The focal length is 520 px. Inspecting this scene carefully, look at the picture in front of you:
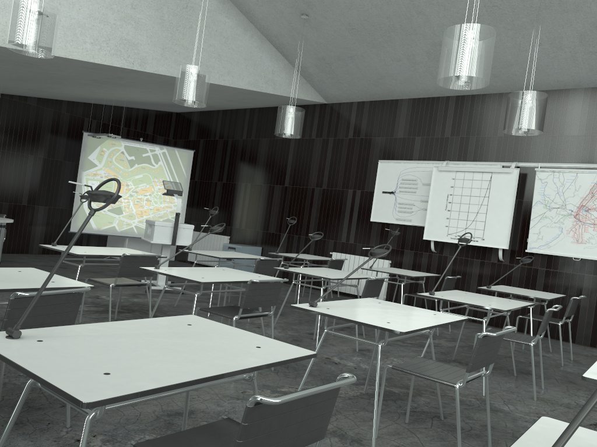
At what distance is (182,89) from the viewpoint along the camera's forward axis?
17.6 feet

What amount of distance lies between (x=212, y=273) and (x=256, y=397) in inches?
108

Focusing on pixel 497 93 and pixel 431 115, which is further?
pixel 431 115

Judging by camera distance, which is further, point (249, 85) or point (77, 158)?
point (77, 158)

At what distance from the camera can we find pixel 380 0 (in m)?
6.25

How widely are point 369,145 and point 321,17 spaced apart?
2333 millimetres

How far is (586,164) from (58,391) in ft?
22.5

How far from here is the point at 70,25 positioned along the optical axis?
212 inches

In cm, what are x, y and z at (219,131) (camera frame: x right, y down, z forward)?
(-163, -190, 1065)

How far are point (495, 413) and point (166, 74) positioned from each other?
5.17 metres

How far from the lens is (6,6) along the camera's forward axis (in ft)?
16.0

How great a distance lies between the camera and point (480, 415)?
339 cm

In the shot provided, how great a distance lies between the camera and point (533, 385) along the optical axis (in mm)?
3857

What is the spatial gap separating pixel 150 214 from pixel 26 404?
23.6 feet

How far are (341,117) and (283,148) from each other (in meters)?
1.31

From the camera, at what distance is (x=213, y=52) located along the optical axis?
22.8 feet

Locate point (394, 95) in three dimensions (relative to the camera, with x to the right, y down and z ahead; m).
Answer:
(1.52, -2.03, 8.18)

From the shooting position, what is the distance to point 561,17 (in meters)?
5.66

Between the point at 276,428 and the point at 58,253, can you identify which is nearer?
the point at 276,428

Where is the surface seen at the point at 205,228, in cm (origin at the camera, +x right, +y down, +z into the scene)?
(-191, 10, 1062)

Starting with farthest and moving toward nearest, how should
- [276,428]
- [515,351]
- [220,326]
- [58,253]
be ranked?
[58,253]
[515,351]
[220,326]
[276,428]

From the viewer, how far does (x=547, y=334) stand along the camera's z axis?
6658 mm

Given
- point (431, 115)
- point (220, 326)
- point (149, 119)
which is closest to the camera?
point (220, 326)
